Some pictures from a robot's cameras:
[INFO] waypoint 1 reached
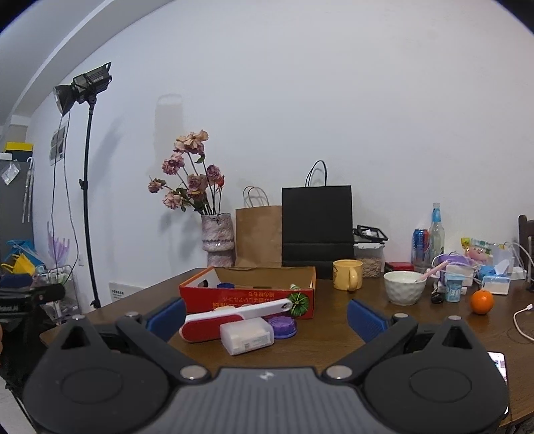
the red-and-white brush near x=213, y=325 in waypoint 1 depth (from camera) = 446 millimetres
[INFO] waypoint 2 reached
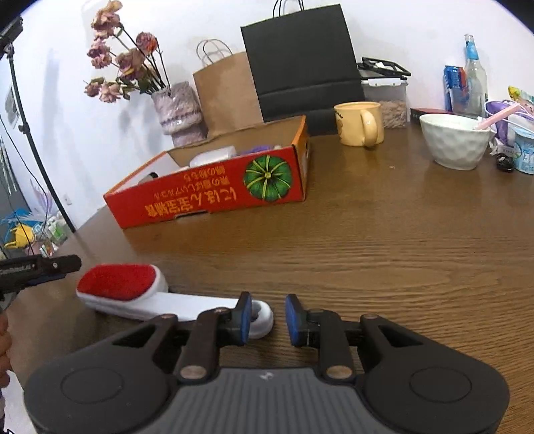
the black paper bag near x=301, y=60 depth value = 457 millimetres
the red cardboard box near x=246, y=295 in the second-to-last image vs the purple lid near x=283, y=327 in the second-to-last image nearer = the purple lid
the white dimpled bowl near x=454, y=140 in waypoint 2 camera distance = 242 millimetres
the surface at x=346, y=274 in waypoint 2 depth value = 189 millimetres
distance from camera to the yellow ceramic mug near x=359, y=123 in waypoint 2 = 396 millimetres
